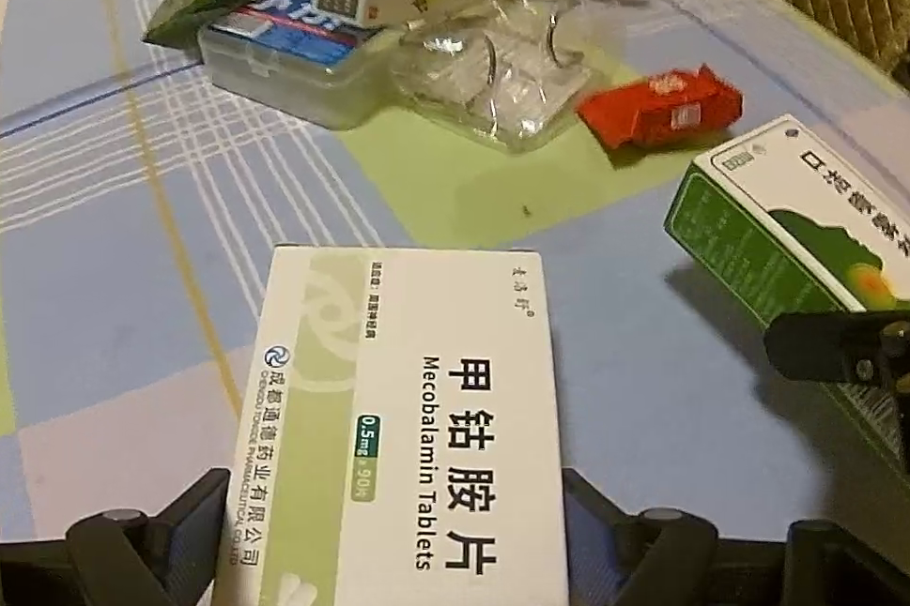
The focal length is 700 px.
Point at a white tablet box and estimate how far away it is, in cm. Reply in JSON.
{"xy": [408, 458], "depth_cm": 14.3}
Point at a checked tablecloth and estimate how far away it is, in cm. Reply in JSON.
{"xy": [80, 242], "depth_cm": 24.7}
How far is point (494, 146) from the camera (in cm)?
27.5
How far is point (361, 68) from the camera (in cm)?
27.0
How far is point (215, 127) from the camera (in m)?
0.286
